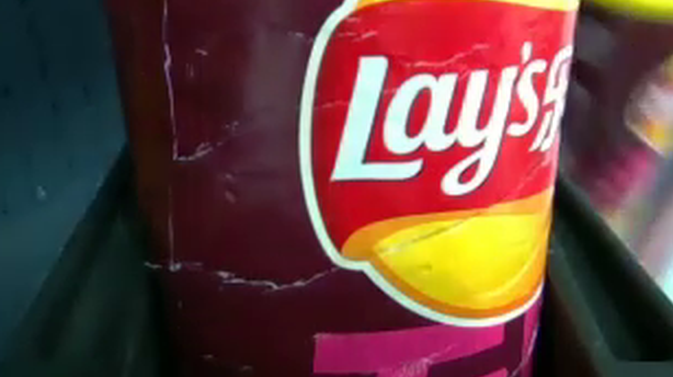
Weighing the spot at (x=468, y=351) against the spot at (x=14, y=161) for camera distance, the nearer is the spot at (x=468, y=351).
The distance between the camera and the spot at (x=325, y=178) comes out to 2.8in.
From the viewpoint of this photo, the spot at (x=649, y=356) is 3.3in away.
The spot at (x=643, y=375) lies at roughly 3.1in from the camera.
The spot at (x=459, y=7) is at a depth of 2.6in.
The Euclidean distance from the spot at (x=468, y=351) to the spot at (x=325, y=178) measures 1.0in.
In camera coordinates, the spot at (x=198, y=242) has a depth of 3.0in.
